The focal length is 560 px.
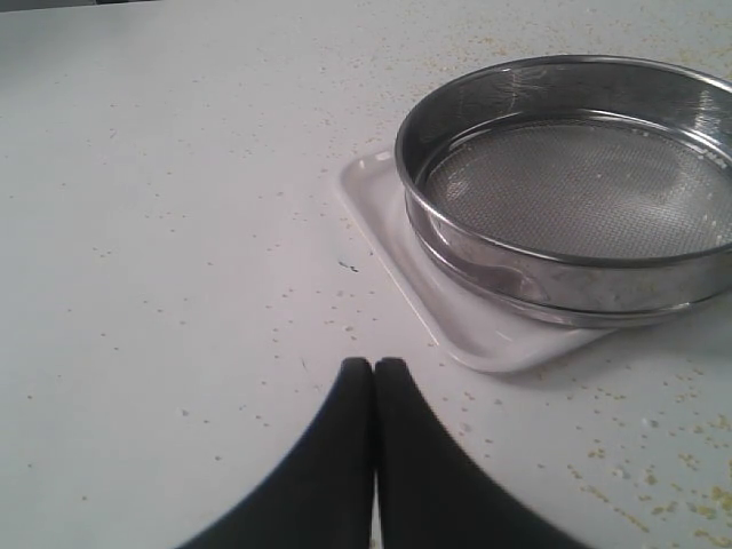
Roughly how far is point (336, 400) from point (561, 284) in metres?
0.182

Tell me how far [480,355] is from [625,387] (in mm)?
65

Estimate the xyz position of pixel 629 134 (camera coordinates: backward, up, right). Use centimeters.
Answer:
(-37.5, 7.6, 17.5)

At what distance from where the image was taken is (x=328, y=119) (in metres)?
0.452

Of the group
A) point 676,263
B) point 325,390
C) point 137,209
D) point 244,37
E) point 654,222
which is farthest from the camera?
point 244,37

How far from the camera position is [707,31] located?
1.663ft

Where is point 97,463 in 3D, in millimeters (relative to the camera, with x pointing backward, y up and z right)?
(-251, -94, -118)

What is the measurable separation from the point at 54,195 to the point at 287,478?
397 millimetres

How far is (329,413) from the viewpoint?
0.302 ft

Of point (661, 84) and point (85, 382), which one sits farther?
point (661, 84)

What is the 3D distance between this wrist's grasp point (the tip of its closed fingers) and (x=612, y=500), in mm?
157

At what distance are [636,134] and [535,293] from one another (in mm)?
177

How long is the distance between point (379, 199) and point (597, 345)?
16.1 cm

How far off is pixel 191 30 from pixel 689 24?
48.8 cm

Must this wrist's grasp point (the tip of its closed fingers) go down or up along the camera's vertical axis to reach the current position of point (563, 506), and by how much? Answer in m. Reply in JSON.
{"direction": "down", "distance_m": 0.069}

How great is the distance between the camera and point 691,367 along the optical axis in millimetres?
265

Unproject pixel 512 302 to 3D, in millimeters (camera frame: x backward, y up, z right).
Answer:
(-272, -26, 72)

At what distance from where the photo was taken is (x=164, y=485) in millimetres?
241

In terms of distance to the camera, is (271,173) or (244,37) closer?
(271,173)

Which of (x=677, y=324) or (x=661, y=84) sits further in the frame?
(x=661, y=84)

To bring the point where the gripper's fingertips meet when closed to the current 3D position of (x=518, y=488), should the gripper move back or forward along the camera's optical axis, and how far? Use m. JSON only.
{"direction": "forward", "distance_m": 0.110}

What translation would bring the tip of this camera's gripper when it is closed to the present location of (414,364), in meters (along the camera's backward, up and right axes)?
(-0.157, -0.024, 0.023)

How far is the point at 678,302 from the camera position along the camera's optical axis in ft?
0.863

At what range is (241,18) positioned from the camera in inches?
24.25

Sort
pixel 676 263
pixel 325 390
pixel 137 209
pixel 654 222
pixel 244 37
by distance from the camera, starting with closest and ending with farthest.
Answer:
pixel 676 263 < pixel 325 390 < pixel 654 222 < pixel 137 209 < pixel 244 37

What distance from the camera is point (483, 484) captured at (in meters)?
0.073

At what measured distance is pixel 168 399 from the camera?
27.2 cm
